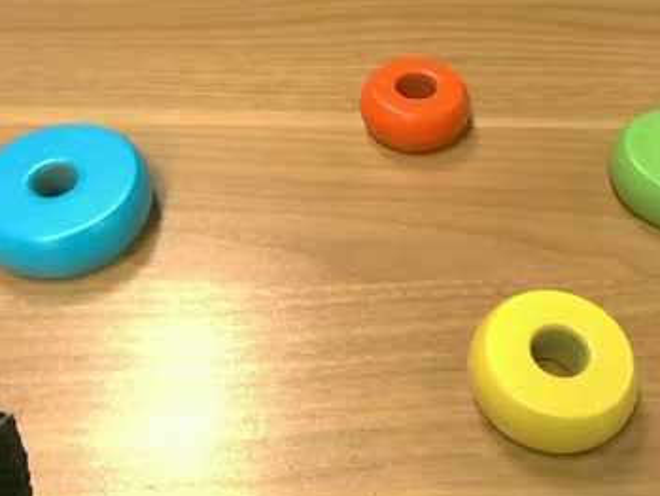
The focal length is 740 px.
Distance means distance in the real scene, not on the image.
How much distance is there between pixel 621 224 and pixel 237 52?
0.599 feet

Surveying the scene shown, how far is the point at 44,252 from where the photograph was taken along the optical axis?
0.242 m

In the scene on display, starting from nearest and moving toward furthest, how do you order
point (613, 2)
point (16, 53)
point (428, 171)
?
1. point (428, 171)
2. point (16, 53)
3. point (613, 2)

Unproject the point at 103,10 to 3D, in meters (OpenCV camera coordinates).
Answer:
(-0.110, -0.115, 0.357)

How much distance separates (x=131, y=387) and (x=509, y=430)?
11.2cm

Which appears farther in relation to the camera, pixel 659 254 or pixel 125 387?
pixel 659 254

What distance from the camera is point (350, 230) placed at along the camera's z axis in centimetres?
26.6

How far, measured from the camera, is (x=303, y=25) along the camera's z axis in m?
0.348

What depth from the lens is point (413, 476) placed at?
208 millimetres

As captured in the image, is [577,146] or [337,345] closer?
[337,345]

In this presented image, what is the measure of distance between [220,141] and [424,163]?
82 millimetres

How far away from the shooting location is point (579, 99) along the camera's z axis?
1.017 ft

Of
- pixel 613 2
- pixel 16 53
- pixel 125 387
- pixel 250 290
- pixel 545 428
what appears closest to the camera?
pixel 545 428

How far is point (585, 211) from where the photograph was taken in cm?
27.0

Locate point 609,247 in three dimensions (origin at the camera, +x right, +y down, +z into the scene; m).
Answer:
(0.099, 0.000, 0.258)

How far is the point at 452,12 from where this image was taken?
354mm

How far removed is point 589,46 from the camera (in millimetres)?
335

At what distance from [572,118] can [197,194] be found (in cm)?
15.6

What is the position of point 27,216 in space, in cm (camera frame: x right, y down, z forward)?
(-9.8, -1.0, 24.4)

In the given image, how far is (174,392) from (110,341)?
2.9cm

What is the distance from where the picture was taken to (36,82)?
0.322 metres

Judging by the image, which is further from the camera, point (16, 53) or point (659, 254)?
point (16, 53)

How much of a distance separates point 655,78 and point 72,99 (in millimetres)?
254
